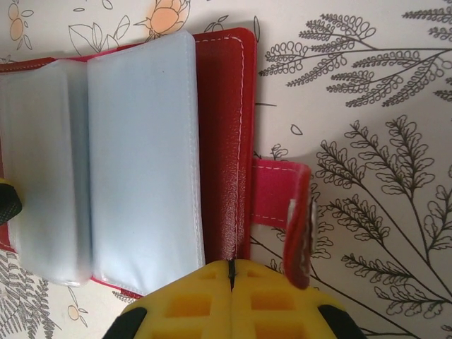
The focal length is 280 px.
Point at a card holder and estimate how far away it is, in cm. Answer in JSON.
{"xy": [44, 100], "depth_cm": 11.9}
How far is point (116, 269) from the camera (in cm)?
11.2
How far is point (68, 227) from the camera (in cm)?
11.9
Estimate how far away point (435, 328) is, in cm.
7.3
